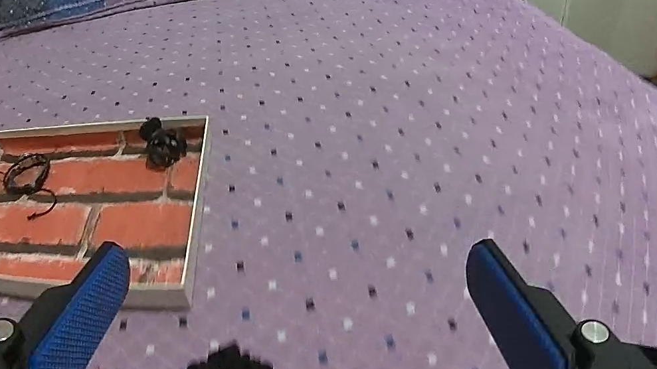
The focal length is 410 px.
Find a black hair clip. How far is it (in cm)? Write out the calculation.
Location: (167, 147)
Endpoints: (141, 125), (177, 161)
Span in the image = sqrt((177 - 141)**2 + (161 - 125)**2) = 51 px
Actual span ~ 5.9 cm
Distance = focal length * actual span / span in the image = 410 * 5.9 / 51 = 47.4 cm
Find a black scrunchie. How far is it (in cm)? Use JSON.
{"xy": [233, 362], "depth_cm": 25.9}
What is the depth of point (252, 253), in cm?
36.1
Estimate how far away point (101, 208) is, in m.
0.41
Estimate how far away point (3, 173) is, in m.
0.44
